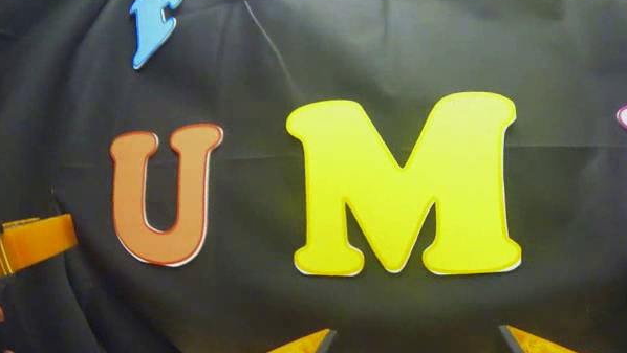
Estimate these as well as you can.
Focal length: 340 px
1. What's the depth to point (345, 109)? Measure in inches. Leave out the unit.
20.0
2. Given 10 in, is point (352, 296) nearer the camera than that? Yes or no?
No.
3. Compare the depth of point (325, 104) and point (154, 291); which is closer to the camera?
point (325, 104)
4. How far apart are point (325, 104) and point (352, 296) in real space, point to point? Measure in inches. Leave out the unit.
13.3
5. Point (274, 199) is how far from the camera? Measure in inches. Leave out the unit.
20.8
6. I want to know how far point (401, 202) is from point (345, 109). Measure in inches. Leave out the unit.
7.2
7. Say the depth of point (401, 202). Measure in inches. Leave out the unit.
18.0
